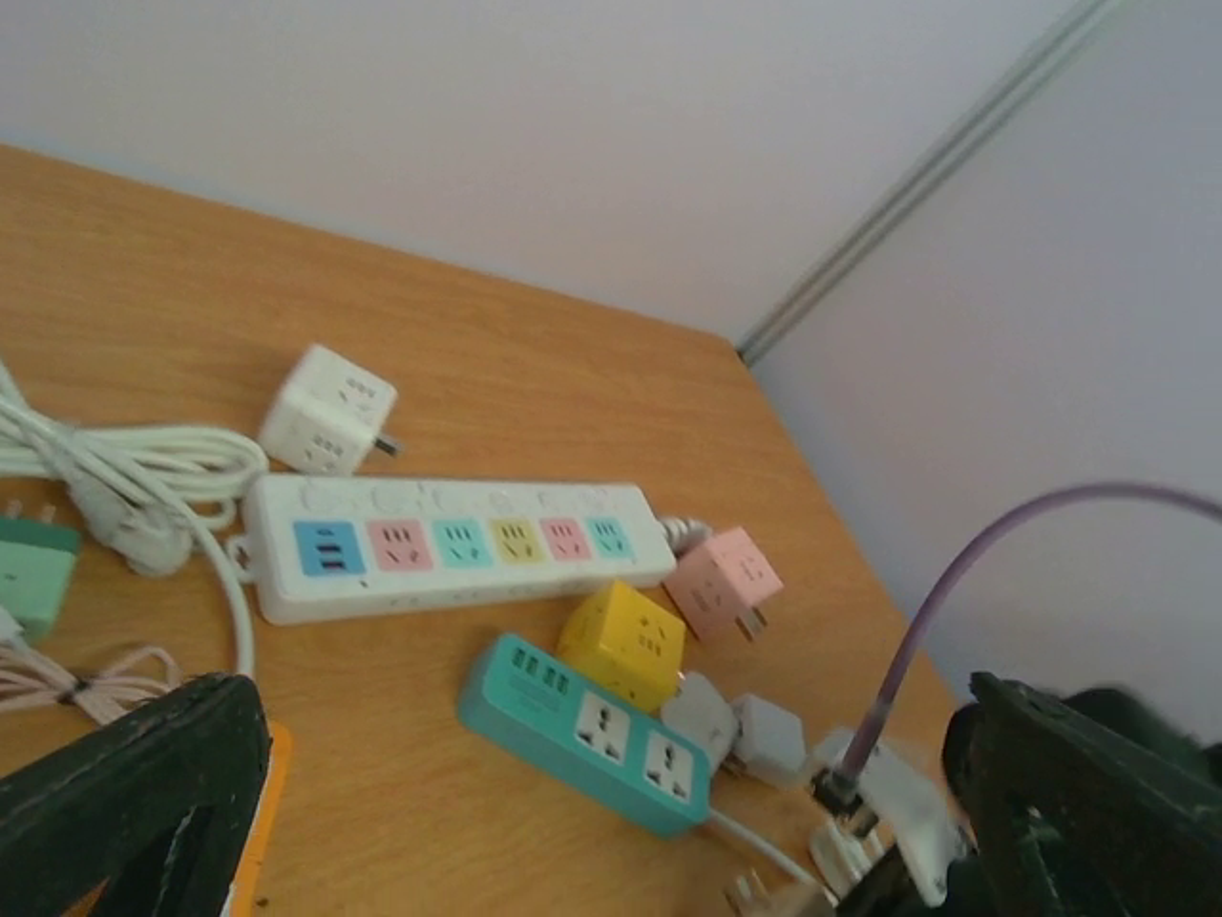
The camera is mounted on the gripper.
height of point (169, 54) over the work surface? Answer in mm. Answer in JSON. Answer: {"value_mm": 94}
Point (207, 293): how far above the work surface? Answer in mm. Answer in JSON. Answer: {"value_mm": 0}
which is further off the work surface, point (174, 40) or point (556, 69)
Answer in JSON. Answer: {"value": "point (556, 69)"}
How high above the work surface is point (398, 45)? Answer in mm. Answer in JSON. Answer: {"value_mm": 163}
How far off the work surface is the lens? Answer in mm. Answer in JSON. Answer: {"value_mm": 364}
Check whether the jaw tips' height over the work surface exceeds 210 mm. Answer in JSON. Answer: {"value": true}
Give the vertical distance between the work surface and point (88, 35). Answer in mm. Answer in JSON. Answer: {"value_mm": 86}
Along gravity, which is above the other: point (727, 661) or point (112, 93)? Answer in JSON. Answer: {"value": "point (112, 93)"}
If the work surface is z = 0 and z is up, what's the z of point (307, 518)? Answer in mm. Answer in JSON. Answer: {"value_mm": 30}
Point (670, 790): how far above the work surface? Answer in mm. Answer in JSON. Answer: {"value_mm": 30}
